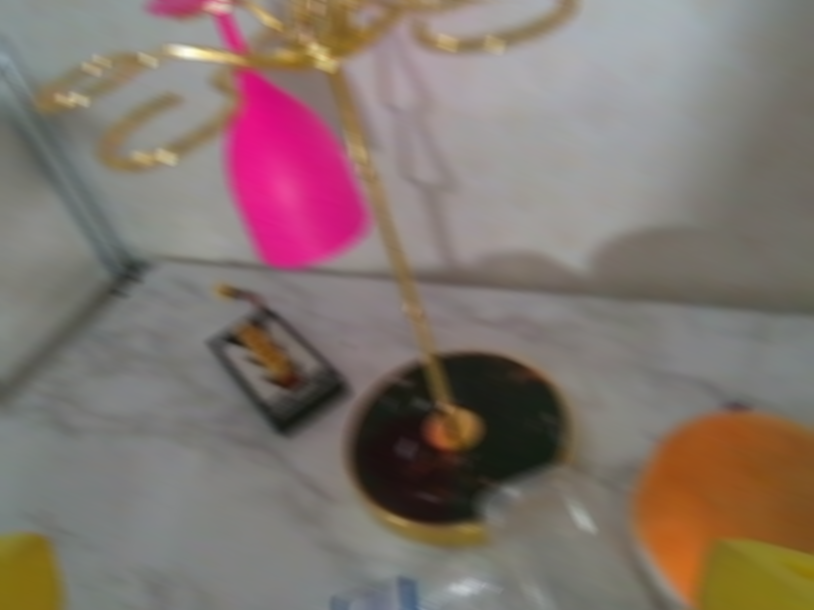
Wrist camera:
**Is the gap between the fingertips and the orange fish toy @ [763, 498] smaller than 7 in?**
No.

